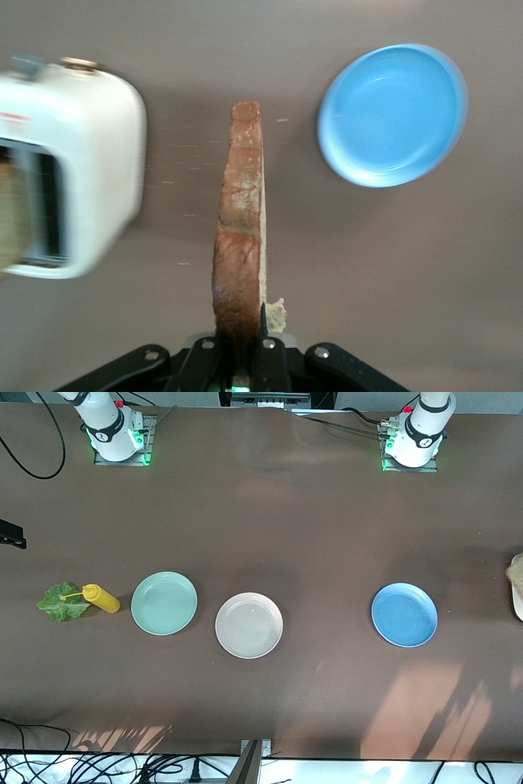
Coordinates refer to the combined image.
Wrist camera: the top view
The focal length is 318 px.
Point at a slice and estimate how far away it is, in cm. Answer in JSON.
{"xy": [242, 221], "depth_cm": 12.4}
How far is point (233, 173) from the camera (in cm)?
13.6
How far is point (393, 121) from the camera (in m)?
0.459
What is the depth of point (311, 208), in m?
0.525
